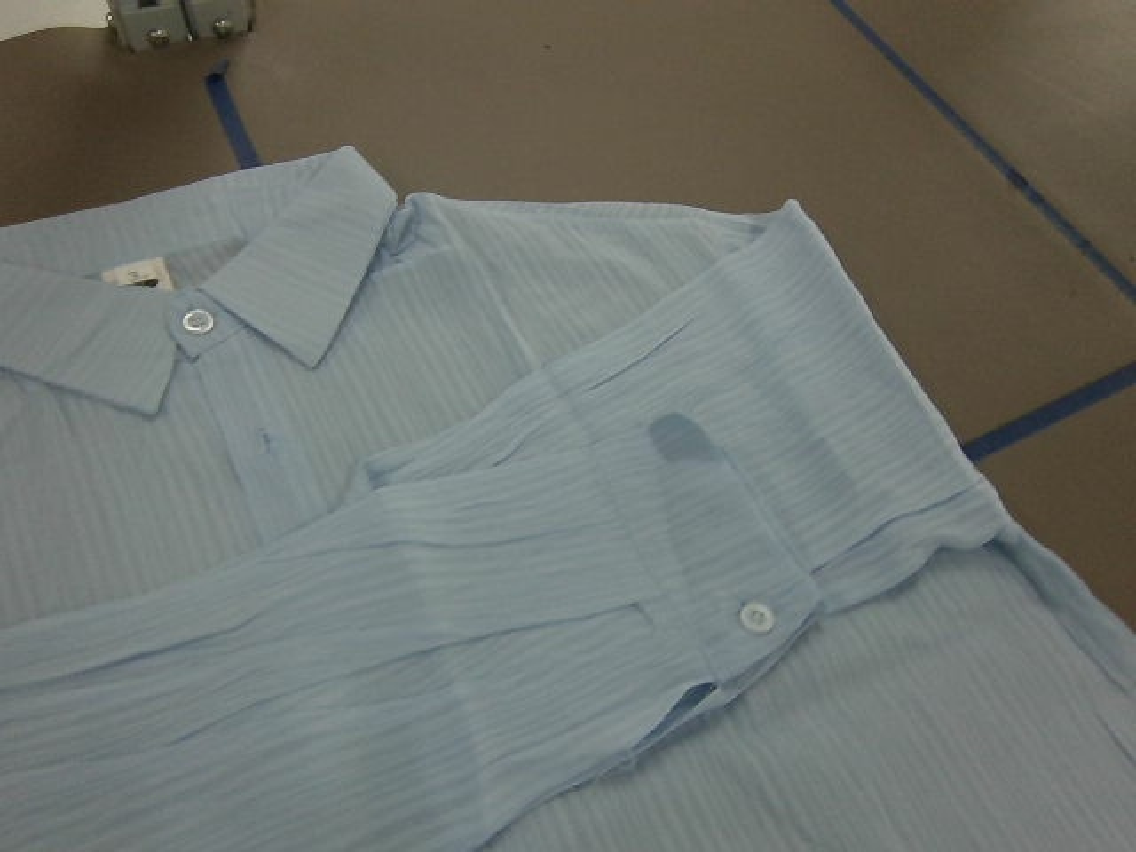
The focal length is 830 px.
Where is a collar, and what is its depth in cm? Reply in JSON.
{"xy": [309, 217], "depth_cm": 38.8}
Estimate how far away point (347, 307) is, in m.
0.366
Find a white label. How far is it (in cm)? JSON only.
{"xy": [144, 274], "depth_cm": 36.1}
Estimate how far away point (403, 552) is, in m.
0.307
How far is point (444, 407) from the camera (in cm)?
34.8
